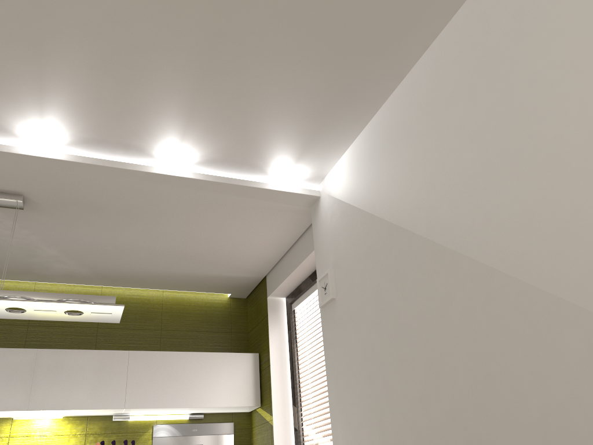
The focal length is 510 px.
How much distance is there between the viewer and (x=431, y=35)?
7.42 ft

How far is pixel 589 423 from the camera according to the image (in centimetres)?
140

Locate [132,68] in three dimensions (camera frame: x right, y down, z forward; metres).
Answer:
(-0.73, -0.69, 2.31)

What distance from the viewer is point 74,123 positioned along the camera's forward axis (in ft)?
8.57

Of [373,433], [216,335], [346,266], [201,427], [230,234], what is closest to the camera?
[373,433]

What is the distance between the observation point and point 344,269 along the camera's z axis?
286cm

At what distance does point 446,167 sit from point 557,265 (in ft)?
2.23

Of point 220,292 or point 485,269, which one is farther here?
point 220,292

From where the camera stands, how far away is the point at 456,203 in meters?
2.02

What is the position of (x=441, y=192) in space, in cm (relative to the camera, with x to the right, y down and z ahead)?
(60, -13, 212)

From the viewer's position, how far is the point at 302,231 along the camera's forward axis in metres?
3.71

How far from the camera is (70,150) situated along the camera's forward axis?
2.81 metres

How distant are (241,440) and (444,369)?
2860 mm

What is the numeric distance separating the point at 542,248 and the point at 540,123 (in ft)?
1.34

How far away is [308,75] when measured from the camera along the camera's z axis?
7.96ft

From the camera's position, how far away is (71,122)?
103 inches

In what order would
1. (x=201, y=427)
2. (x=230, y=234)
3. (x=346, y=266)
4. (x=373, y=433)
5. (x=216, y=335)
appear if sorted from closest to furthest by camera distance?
1. (x=373, y=433)
2. (x=346, y=266)
3. (x=230, y=234)
4. (x=201, y=427)
5. (x=216, y=335)

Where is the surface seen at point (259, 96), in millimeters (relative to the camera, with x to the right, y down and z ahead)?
(-181, -621, 2532)

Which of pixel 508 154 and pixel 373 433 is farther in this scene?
pixel 373 433

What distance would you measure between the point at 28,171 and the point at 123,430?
2.27 metres

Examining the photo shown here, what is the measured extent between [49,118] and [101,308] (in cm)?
105

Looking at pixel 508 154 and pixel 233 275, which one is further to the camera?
pixel 233 275

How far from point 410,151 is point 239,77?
87 cm
